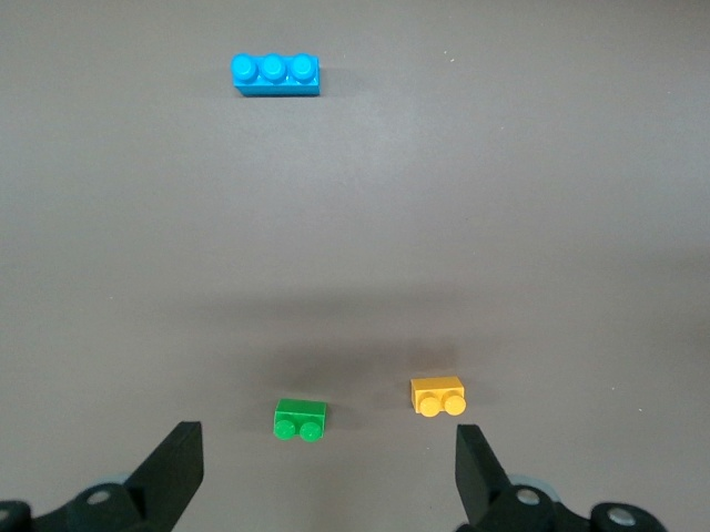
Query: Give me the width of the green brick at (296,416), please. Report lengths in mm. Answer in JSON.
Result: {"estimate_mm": 43}
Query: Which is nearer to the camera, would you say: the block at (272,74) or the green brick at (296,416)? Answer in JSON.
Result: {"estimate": "block"}
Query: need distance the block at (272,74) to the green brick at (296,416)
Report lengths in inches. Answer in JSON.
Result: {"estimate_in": 15.7}
